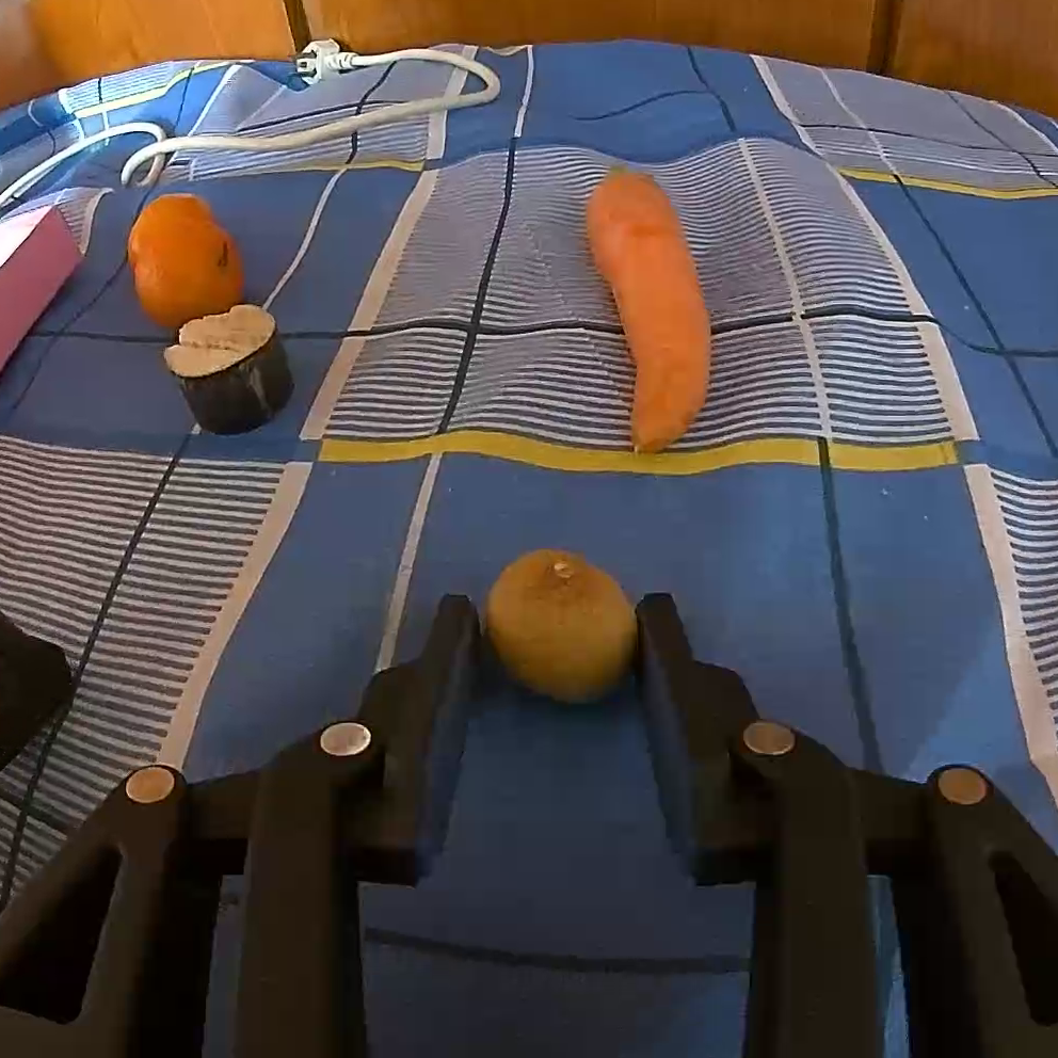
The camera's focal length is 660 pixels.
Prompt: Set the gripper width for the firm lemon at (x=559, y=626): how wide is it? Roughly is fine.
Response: about 29 millimetres

